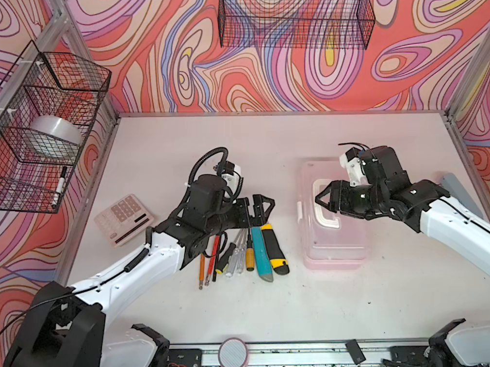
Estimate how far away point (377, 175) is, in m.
0.659
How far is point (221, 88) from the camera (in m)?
1.204
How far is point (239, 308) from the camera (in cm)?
84.1
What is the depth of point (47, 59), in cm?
84.2
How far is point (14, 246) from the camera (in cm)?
79.1
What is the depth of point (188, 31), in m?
1.051
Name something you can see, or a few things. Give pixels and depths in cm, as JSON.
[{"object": "grey tape roll", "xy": [53, 126], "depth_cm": 75.5}, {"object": "pink round tape dispenser", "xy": [234, 356], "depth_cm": 71.5}, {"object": "small black block on rail", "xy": [357, 356], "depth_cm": 76.4}, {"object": "pink calculator", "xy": [124, 218], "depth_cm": 95.1}]
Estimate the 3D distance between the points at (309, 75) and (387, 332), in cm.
76.3
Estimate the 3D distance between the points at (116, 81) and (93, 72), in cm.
30.6
